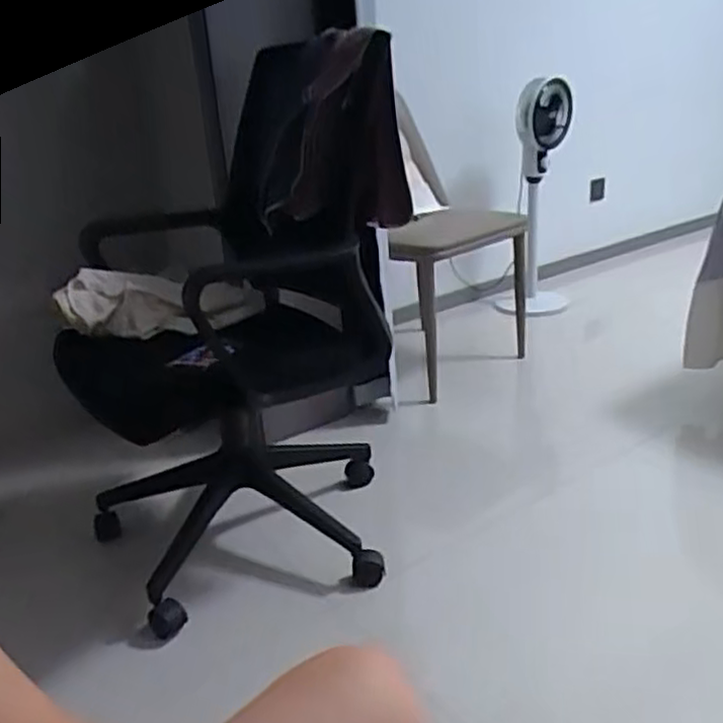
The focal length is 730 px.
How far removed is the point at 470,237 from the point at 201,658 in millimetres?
1201

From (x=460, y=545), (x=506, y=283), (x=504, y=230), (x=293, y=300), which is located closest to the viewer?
(x=293, y=300)

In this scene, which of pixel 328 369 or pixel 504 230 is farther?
pixel 504 230

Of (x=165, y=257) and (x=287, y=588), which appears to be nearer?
(x=287, y=588)

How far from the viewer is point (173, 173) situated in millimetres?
1601

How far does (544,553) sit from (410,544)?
1.263 ft

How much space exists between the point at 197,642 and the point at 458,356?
127.8 cm

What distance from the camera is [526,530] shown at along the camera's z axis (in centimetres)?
206.7

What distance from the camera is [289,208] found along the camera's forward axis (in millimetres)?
1252

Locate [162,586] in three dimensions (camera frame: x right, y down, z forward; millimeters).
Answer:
(-334, 378, 1218)

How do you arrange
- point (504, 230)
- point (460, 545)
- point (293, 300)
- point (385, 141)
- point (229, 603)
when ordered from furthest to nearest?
point (460, 545) > point (504, 230) > point (293, 300) > point (229, 603) > point (385, 141)

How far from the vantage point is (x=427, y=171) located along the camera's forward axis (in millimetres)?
1868

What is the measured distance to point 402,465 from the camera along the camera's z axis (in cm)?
215.7

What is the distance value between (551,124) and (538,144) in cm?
7.5

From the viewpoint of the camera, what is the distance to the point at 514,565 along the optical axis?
6.778 ft

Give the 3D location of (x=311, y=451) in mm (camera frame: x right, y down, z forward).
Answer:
(-104, 187, 1511)

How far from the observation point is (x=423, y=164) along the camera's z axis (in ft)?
6.065

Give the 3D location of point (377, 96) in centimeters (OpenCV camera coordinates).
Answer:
(2.2, -37.5, 102.8)

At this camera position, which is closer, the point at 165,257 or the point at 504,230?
the point at 165,257

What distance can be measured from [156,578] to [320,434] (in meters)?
0.669

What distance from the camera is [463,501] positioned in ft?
7.052

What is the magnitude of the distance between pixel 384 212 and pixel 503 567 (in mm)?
1262

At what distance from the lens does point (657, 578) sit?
192.3cm
